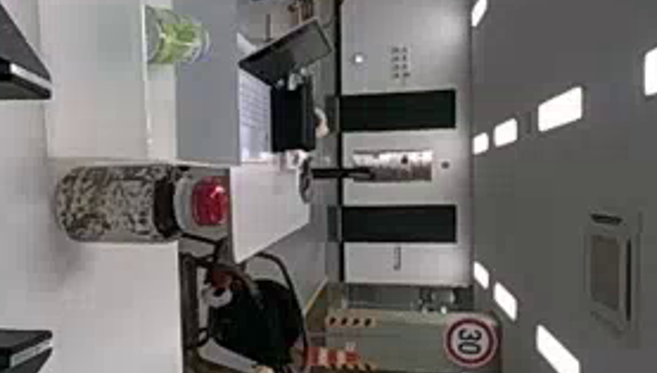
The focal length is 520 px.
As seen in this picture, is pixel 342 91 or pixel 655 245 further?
pixel 342 91

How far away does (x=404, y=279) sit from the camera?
279.05 inches

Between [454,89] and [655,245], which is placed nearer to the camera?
[655,245]

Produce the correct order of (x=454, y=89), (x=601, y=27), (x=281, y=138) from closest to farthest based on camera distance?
(x=281, y=138)
(x=601, y=27)
(x=454, y=89)

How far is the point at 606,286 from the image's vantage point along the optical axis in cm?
386.9

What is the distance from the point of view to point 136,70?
14.95 inches

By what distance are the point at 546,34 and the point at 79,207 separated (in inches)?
209.22

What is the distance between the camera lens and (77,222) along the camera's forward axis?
391 mm

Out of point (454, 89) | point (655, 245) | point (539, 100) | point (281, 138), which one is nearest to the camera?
point (281, 138)

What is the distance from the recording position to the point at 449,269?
700.6 centimetres

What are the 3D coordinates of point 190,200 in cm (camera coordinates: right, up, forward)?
(-10.9, -1.1, 39.5)

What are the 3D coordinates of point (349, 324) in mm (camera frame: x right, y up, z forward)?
(203, -1415, 5274)

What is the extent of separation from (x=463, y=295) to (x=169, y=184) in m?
7.02

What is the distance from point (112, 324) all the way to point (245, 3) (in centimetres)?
388.4

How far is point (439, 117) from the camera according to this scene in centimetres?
690.0

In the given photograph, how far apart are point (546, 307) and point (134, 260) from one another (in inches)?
197.49

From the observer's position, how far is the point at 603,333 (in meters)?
3.87

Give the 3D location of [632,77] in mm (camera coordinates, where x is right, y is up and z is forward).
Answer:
(1960, 706, 3622)

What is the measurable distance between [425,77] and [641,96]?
351.9cm

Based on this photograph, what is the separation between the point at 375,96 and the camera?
6963mm

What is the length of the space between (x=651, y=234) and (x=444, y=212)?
366.0cm

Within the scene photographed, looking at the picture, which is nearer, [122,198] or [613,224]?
[122,198]

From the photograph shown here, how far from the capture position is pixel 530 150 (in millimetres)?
5445
